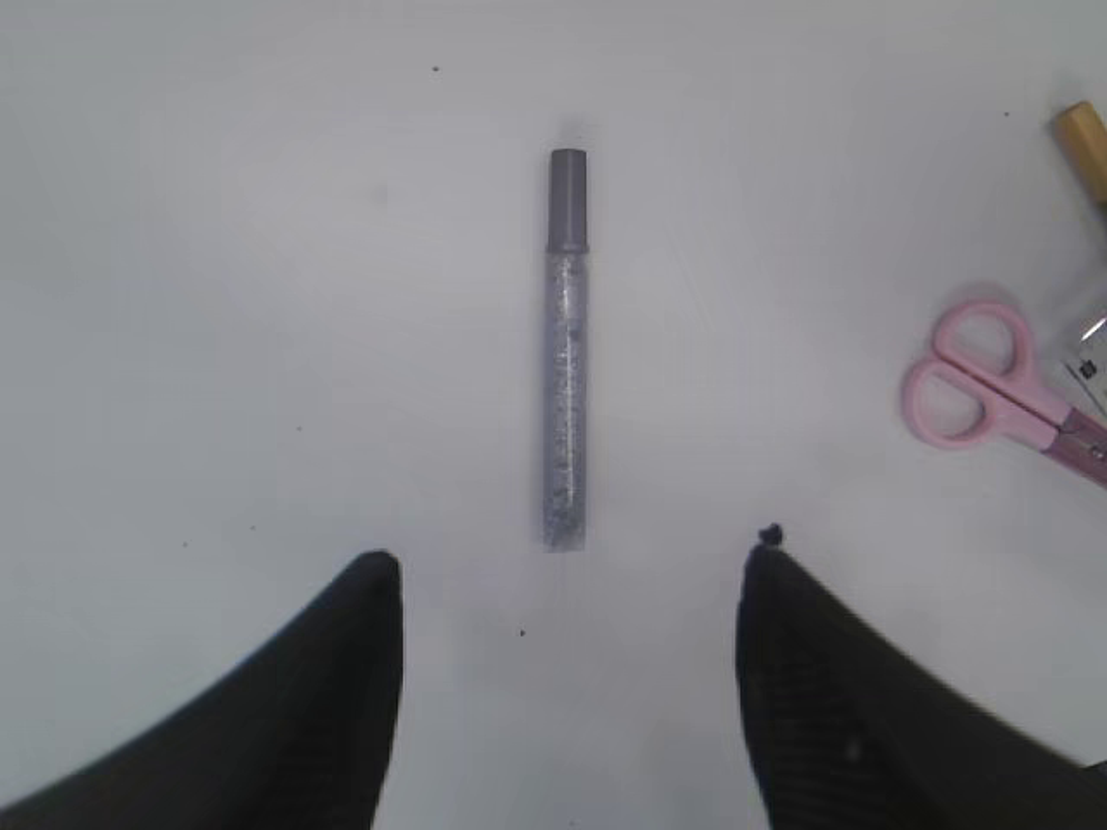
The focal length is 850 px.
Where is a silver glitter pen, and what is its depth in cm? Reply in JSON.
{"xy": [566, 249], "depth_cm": 26.7}
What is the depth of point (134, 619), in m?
0.28
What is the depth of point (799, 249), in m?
0.28
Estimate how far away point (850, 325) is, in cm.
28.7
